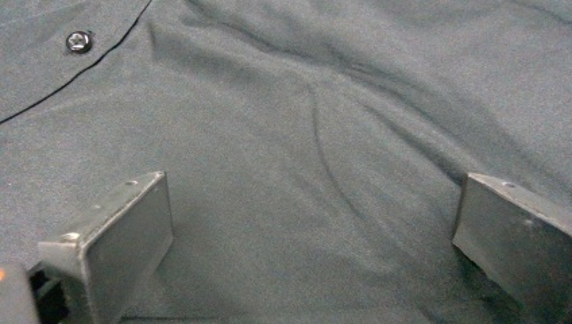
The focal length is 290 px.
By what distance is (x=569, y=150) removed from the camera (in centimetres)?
11.0

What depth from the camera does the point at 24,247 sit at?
0.089 metres

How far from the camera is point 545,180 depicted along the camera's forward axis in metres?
0.104

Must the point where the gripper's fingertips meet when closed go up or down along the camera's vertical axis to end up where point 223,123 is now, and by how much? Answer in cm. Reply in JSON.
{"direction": "up", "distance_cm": 2.2}

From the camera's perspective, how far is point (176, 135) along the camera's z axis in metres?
0.118

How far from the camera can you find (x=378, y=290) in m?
0.095

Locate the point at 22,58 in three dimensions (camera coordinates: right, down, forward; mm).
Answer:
(-119, -46, 131)

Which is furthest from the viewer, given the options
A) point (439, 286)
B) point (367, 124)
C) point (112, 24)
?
point (112, 24)

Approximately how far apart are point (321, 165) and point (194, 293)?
0.062 meters

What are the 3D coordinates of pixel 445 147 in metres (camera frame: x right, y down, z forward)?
(0.059, -0.005, 0.108)

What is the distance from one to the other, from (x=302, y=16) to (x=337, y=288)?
114 mm

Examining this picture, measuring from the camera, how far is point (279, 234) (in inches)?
4.06

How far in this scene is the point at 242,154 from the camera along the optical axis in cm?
11.5

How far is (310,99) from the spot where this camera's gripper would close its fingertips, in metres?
0.032

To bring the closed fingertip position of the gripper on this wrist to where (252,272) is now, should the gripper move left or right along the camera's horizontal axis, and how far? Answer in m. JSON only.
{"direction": "left", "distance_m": 0.020}

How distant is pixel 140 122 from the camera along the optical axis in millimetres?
120

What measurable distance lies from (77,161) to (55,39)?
0.209ft

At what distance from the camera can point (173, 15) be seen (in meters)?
0.136

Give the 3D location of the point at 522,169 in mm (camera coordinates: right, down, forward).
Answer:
(86, 3, 106)

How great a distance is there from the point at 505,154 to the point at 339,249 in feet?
0.241

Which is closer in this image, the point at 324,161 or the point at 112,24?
the point at 324,161

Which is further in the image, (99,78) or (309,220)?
(99,78)

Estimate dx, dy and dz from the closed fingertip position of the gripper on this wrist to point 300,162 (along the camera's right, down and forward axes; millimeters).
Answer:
(-3, -6, 1)

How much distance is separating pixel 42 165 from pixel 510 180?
0.169m

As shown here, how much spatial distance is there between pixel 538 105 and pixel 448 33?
49 millimetres

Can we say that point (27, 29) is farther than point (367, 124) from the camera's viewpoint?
Yes

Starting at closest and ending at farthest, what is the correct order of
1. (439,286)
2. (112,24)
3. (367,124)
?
(439,286) < (367,124) < (112,24)
